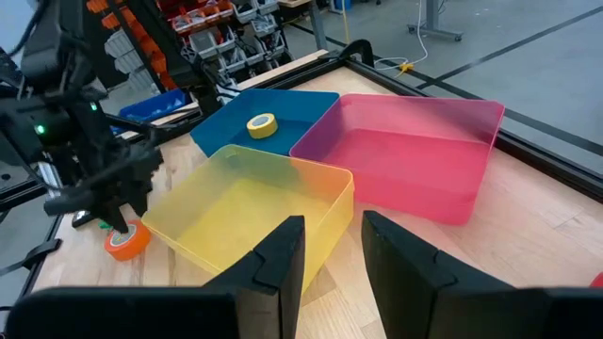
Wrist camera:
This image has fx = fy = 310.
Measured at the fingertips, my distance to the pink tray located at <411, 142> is 16.9 inches.
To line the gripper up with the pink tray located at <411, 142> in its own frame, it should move 6.5 inches to the right and 3.0 inches down.
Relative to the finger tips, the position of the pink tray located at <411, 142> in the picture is higher.
